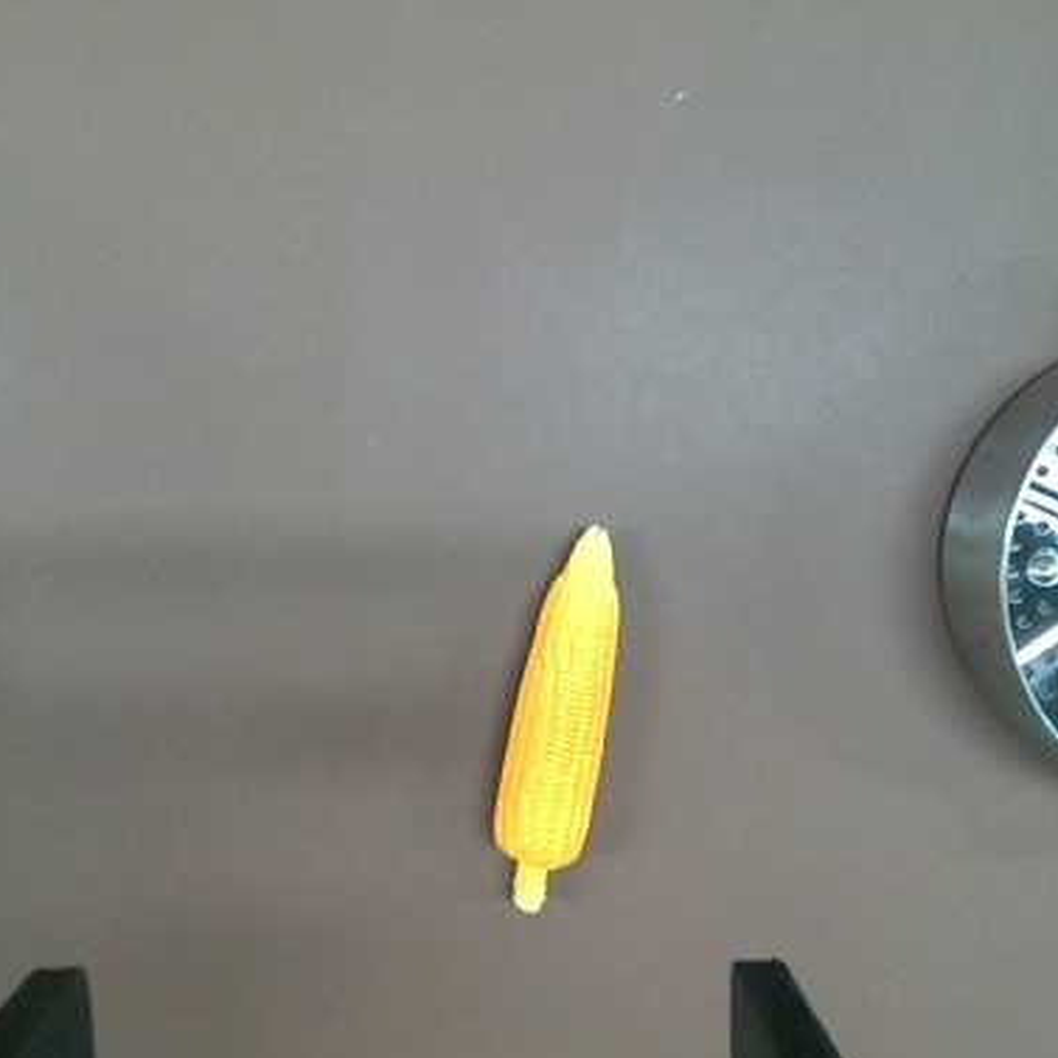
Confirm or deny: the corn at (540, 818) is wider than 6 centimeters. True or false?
False.

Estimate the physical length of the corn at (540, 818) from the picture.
Around 21.4 centimeters.

